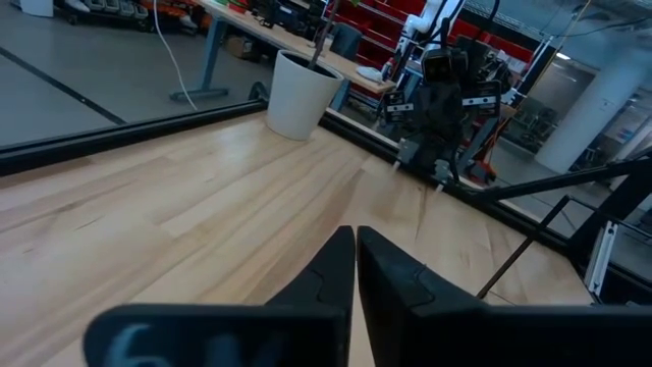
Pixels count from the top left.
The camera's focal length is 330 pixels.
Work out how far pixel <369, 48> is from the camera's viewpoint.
3742 millimeters

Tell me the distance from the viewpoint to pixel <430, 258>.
480 millimeters

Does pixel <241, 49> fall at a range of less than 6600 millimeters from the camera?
yes

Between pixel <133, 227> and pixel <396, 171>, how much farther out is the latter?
419 millimeters

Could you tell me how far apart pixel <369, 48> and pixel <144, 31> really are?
2714 millimeters

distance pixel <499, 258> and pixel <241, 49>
4553 millimeters

